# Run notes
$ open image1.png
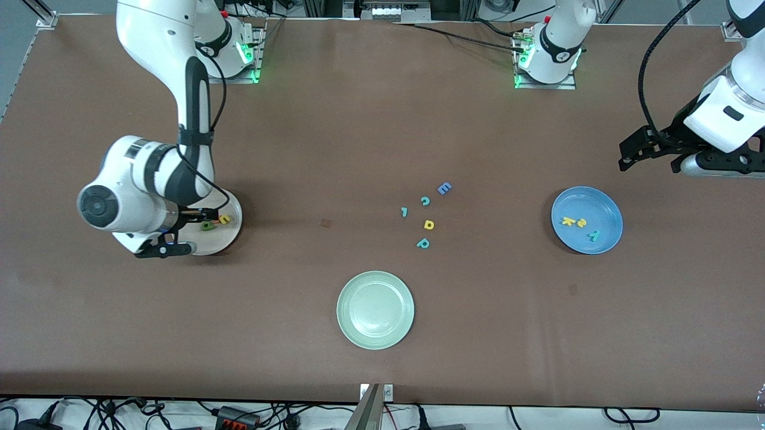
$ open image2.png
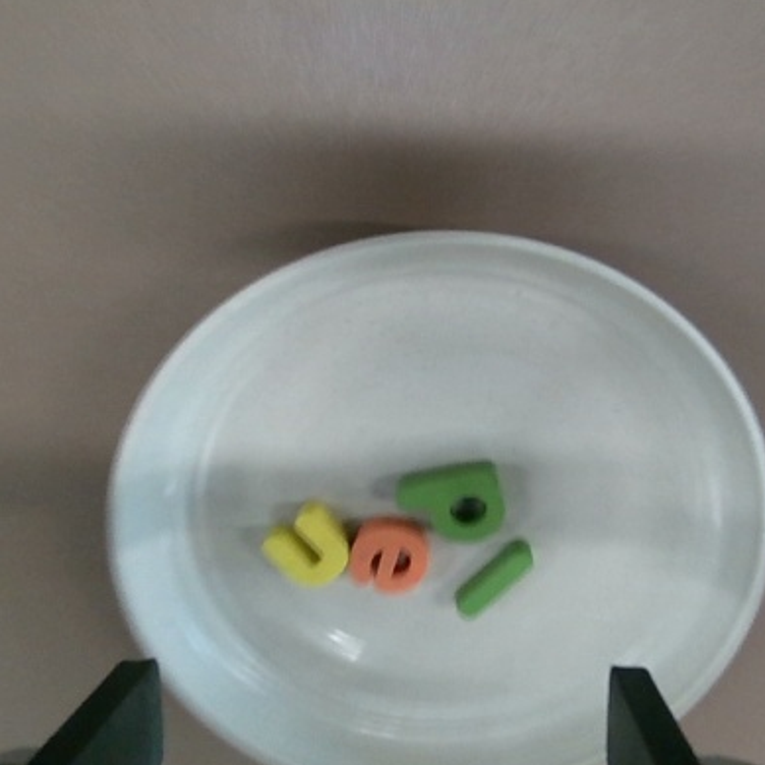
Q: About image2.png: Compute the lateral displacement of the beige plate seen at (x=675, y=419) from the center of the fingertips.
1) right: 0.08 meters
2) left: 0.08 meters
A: 1
